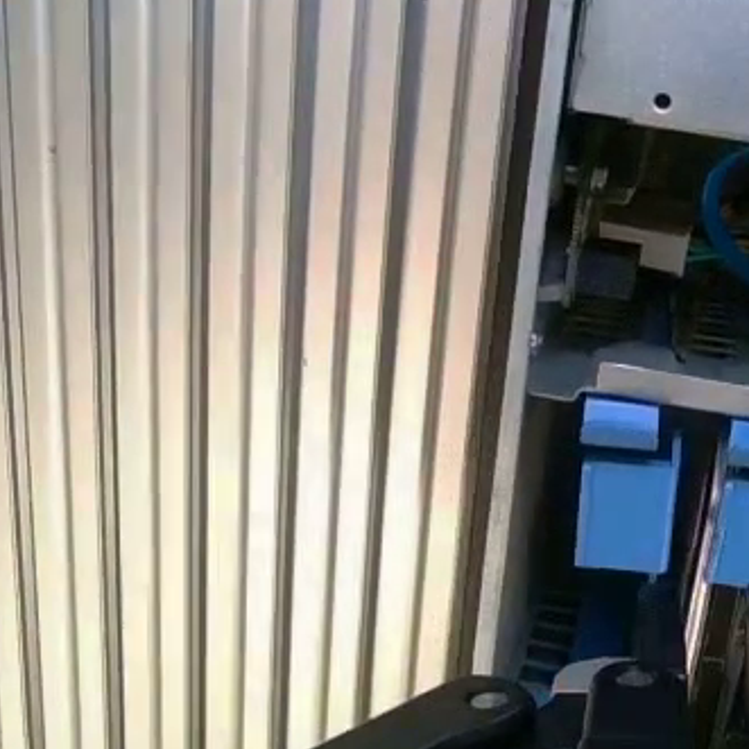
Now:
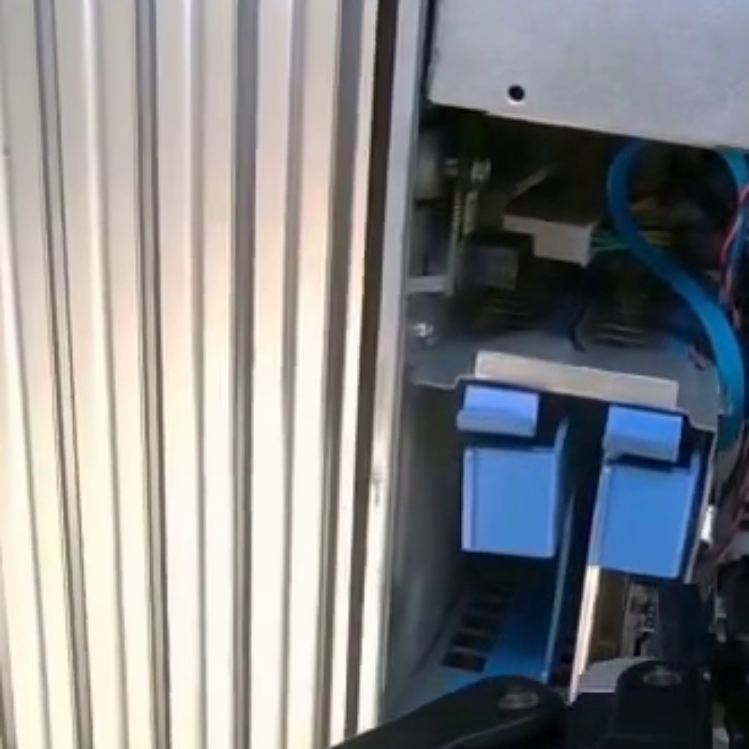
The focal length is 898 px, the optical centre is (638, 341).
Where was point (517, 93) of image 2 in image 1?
[663, 102]
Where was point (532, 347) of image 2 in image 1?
[642, 358]
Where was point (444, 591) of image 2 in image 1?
[525, 604]
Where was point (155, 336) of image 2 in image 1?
[202, 339]
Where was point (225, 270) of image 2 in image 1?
[277, 273]
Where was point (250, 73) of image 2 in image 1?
[308, 73]
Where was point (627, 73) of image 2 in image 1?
out of view
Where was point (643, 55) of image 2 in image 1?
out of view
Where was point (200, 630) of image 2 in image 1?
[239, 639]
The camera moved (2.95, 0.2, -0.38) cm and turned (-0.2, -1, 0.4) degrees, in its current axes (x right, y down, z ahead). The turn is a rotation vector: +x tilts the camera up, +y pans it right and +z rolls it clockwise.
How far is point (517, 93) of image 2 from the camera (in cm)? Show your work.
In image 1: (663, 102)
Lens distortion: small
With the camera's turn undone = (663, 102) rotated by (0.2, 1, -0.4) degrees = (677, 98)
Disparity in x = 677 - 517 = 160 px
Pixels from centre = 677 - 638 = 39 px
Depth = (focal length * move right - pixels from centre * move ahead) / disparity = (898 * 2.95 - 39 * (-0.38)) / 160 = (2649.1 - (-14.82)) / 160 = 2663.92 / 160 = 16.6 cm
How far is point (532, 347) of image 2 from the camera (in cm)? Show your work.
In image 1: (642, 358)
Lens distortion: small
With the camera's turn undone = (642, 358) rotated by (0.2, 1, -0.4) degrees = (658, 355)
Disparity in x = 658 - 532 = 126 px
Pixels from centre = 658 - 638 = 20 px
Depth = (focal length * move right - pixels from centre * move ahead) / disparity = (898 * 2.95 - 20 * (-0.38)) / 126 = (2649.1 - (-7.6)) / 126 = 2656.7 / 126 = 21.1 cm
